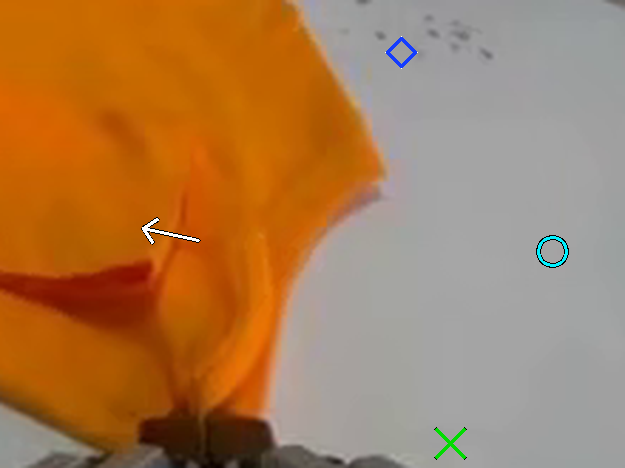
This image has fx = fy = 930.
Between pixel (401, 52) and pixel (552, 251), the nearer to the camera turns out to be pixel (552, 251).
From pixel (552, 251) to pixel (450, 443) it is 12 centimeters.
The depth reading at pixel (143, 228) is 27 centimeters.
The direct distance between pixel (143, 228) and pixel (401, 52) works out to 23 centimeters.
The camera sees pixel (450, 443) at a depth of 26 centimeters.
